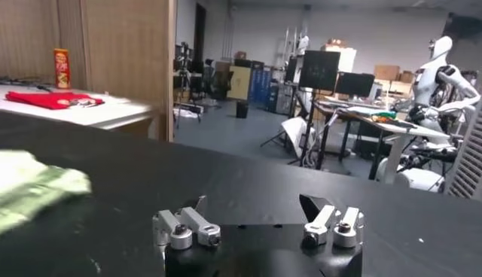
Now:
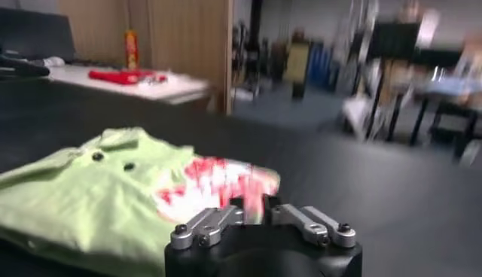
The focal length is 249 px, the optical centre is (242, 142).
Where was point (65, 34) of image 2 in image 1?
out of view
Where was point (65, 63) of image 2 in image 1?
out of view
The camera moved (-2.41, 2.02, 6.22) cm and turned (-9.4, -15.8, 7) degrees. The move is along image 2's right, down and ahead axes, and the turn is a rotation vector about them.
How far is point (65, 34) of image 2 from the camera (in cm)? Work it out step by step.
In image 1: out of view, so can't triangulate
Estimated depth ≈ 131.3 cm
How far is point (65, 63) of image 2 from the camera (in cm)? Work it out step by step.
In image 1: out of view, so can't triangulate
Estimated depth ≈ 137.9 cm
